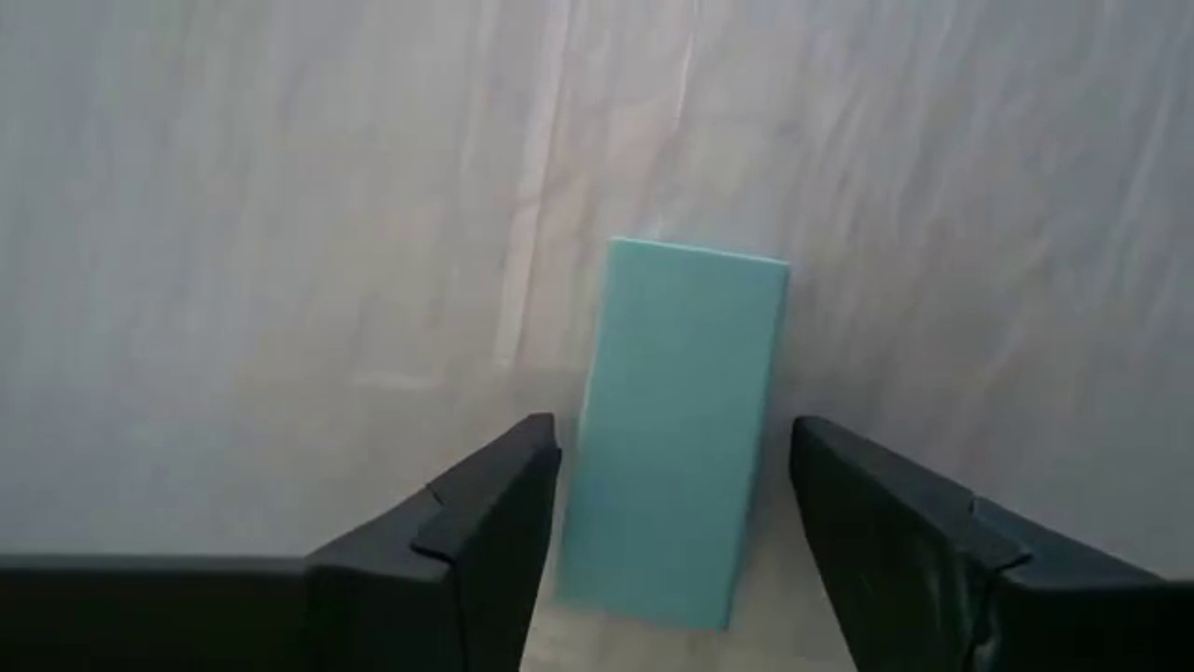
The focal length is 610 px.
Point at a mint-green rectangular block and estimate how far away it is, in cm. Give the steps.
Position in the image: (691, 299)
Opposite edges: (641, 616), (700, 251)
Span in the image = sqrt((700 - 641)^2 + (616 - 251)^2) = 370 px
True span: about 5.7 cm
Depth = focal length * true span / span in the image = 610 * 5.7 / 370 = 9.4 cm
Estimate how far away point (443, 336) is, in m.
0.115
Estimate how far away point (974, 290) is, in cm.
10.6
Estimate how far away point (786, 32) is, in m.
0.108
